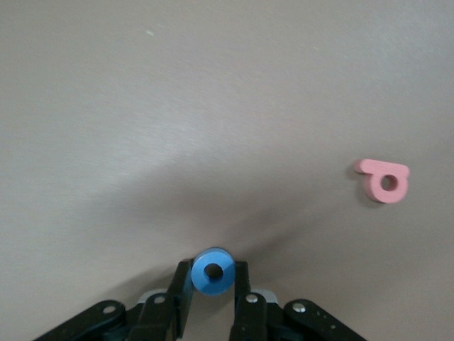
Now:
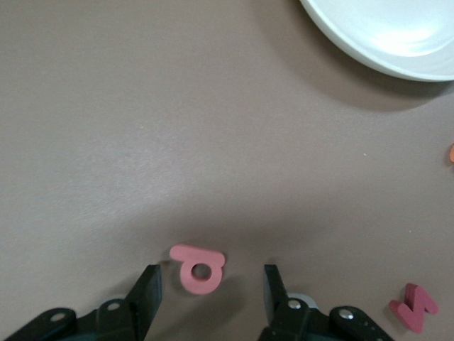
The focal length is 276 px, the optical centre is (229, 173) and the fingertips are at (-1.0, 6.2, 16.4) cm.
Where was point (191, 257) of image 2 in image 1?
[379, 169]
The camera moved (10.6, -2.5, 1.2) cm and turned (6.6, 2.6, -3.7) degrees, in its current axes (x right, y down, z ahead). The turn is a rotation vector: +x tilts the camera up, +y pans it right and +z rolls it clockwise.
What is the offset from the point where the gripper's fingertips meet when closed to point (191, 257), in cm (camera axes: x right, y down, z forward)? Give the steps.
In image 1: (379, 169)
Lens distortion: small
Without the rotation = (379, 169) rotated by (-6.6, -2.6, 3.7) degrees = (363, 210)
Disparity in x = 363 - 191 = 172 px
Pixels from centre = 363 - 229 = 134 px
Depth = (focal length * move right - pixels from centre * move ahead) / disparity = (276 * 10.6 - 134 * 1.2) / 172 = (2925.6 - 160.8) / 172 = 2764.8 / 172 = 16.1 cm
Right of the camera = (x - centre x) * depth / focal length = (191 - 229) * 16.1 / 276 = -2.2 cm
Down from the camera = (y - centre y) * depth / focal length = (257 - 173) * 16.1 / 276 = 4.9 cm
From the fingertips = (right, down, depth) - fingertips = (-2.2, 4.9, 16.1) - (-1.0, 6.2, 16.4) = (-1.2, -1.3, -0.3) cm
Between the fingers? maybe
